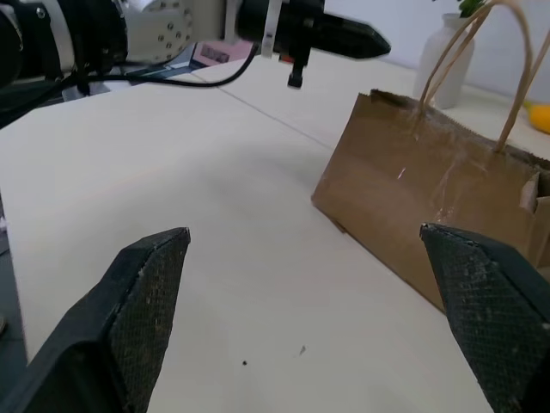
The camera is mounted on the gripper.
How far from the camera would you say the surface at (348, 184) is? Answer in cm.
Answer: 32.6 cm
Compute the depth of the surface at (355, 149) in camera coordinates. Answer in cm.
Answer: 31.9 cm
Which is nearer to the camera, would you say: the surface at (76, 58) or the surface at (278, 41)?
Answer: The surface at (76, 58)
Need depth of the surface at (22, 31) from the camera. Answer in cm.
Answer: 21.2 cm
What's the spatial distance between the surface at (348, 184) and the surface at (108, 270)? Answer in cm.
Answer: 27.8 cm
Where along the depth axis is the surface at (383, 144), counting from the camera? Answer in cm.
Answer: 29.8 cm
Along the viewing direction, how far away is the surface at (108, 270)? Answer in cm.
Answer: 7.2 cm
